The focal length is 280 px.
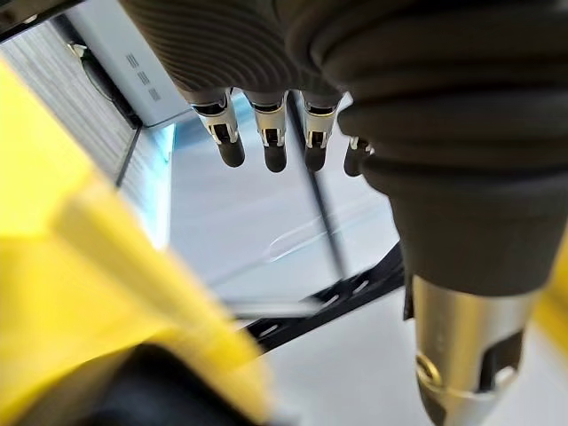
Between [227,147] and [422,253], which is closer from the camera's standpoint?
[422,253]

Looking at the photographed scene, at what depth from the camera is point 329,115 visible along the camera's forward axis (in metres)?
0.161

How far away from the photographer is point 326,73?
0.067 meters

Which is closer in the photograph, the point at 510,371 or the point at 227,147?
the point at 510,371

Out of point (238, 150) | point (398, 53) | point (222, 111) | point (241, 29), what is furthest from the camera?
point (238, 150)

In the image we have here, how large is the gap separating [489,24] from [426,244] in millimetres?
39

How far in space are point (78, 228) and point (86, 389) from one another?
0.100 meters

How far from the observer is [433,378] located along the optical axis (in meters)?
0.074

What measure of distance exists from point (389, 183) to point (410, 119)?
0.014 m

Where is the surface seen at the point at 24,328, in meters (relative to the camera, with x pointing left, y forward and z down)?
(0.129, 0.134, 0.049)

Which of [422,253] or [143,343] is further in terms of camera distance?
[143,343]

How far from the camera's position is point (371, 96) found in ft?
0.197

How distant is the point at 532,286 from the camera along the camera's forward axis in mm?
57

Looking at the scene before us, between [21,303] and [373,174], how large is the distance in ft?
0.574

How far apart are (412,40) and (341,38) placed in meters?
0.014

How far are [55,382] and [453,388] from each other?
0.171 m

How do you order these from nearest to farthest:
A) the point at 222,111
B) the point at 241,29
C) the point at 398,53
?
1. the point at 398,53
2. the point at 241,29
3. the point at 222,111

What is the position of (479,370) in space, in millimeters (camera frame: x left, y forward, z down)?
(-46, 67, 34)

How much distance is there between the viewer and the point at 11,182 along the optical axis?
152 millimetres

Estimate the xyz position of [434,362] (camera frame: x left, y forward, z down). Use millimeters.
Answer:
(-38, 73, 35)

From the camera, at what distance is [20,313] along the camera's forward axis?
13.5 centimetres

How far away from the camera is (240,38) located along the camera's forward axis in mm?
74

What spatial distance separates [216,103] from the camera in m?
0.132
